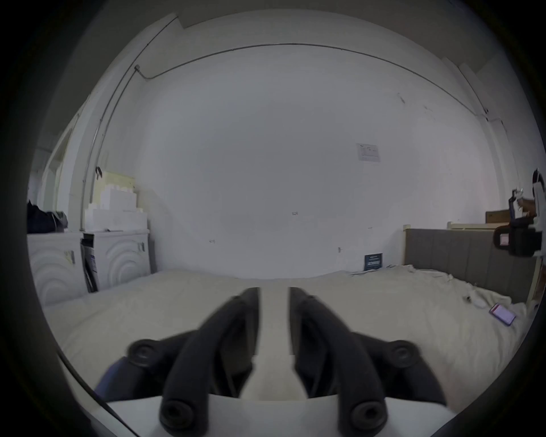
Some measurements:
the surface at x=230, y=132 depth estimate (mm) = 1221
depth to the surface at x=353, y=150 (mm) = 1159
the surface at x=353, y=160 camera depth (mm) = 1158
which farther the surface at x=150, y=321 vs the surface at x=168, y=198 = surface at x=168, y=198
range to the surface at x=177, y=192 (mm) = 1237
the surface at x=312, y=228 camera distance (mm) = 1163
